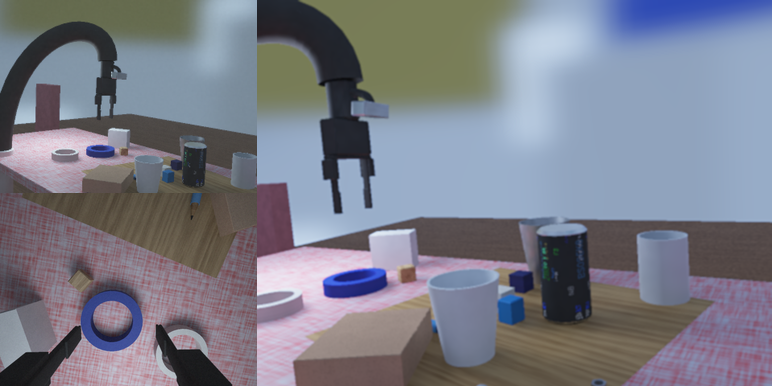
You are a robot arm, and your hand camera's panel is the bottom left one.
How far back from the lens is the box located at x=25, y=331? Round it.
23 centimeters

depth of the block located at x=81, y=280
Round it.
27 centimeters

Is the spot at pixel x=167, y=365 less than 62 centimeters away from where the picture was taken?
Yes

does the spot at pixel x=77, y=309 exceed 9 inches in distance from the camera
Yes

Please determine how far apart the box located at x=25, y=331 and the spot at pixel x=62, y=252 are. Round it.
15 centimeters

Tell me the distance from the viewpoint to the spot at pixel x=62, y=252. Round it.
29 centimeters

